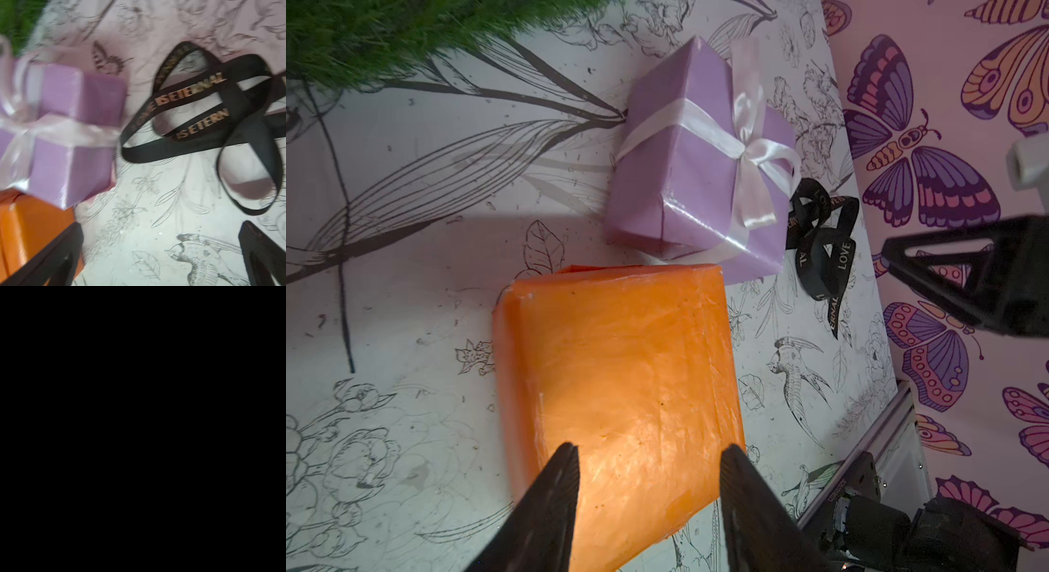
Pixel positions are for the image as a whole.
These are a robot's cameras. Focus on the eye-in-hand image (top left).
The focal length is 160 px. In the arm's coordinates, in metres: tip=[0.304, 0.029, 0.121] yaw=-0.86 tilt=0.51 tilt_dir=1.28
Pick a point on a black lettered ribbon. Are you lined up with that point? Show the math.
Black lettered ribbon: at (244, 116)
Where the gripper would land: (187, 179)
Offset right in the picture: about 0.063 m
Offset up in the picture: about 0.074 m
Picture right, in the arm's axes = (cos(yaw), sin(yaw)) = (cos(-0.86), sin(-0.86)) = (0.652, -0.758)
Picture up, in the arm's axes = (-sin(yaw), cos(yaw)) = (0.758, 0.652)
Move = offset right * picture right + offset up * picture up = 0.063 * (0.652, -0.758) + 0.074 * (0.758, 0.652) = (0.097, 0.000) m
Target = tip + move = (0.304, 0.029) + (0.097, 0.000) = (0.401, 0.029) m
Distance to move = sqrt(0.097^2 + 0.000^2) = 0.097 m
Lined up (within 0.02 m)? 0.097 >= 0.02, so no
